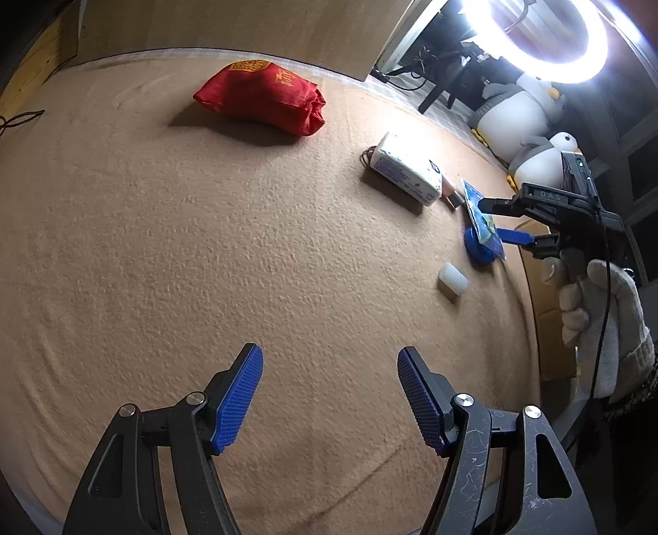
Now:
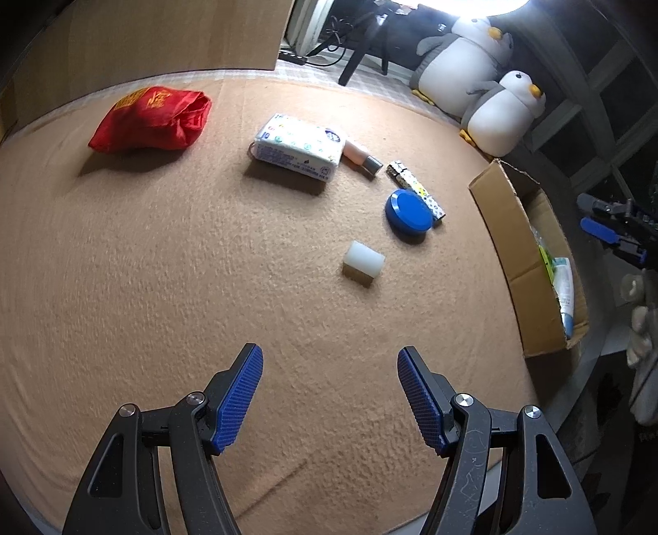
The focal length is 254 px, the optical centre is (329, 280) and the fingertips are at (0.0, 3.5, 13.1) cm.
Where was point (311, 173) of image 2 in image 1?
[417, 195]
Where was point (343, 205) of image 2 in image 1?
[436, 229]
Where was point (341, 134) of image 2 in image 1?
[439, 167]
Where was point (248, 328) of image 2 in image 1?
[370, 323]
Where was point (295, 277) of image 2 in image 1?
[406, 284]
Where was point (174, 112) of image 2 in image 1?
[306, 97]
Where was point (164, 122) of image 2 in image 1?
[295, 104]
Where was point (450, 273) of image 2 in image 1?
[500, 302]
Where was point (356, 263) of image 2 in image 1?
[448, 281]
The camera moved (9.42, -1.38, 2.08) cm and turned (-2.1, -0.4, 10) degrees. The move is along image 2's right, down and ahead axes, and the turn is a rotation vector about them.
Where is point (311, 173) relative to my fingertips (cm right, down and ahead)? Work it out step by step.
Match in image 1: (417, 195)
Lens distortion: too large to triangulate
Estimated depth ~ 22.5 cm
Right of the camera ~ -1.7 cm
Down from the camera ~ -10.1 cm
Offset = (right, down, depth) - fingertips = (-1.7, -10.1, 22.5) - (0.0, 3.5, 13.1) = (-1.7, -13.6, 9.4) cm
Would closing now pinch that exact spot? no
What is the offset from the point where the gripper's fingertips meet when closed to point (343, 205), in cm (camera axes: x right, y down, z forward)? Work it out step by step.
Match in image 1: (436, 229)
Lens distortion: too large to triangulate
Estimated depth ~ 23.5 cm
Right of the camera ~ 1.3 cm
Down from the camera ~ -7.1 cm
Offset = (right, down, depth) - fingertips = (1.3, -7.1, 23.5) - (0.0, 3.5, 13.1) = (1.3, -10.6, 10.4) cm
Would closing now pinch that exact spot? no
